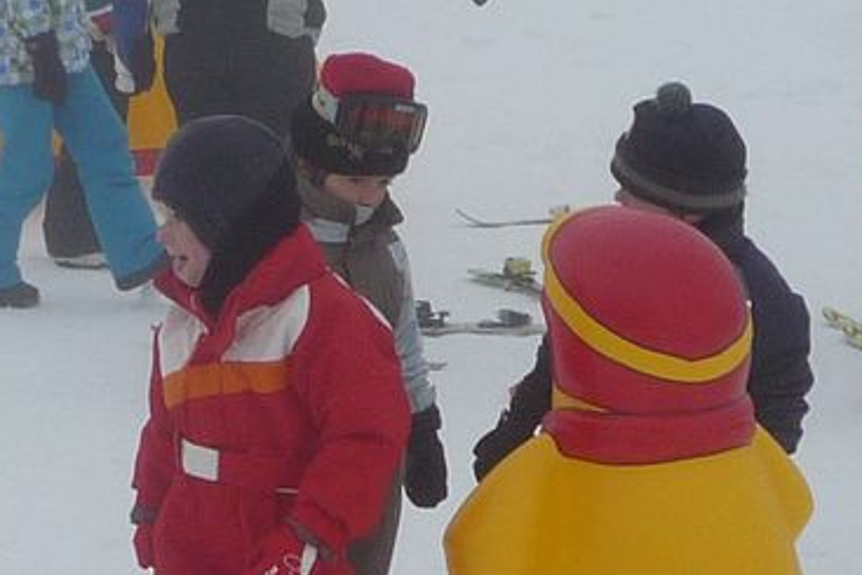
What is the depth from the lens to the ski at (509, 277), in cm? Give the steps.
Opposite edges: (469, 272), (541, 287)
Actual size parallel to the image plane ≈ 30.9 cm
Apparent size = √((541 − 469)² + (287 − 272)²) = 74 px
Focal length ≈ 1980 px
Distance = focal length × actual size / apparent size = 1980 × 30.9 / 74 = 826.8 cm
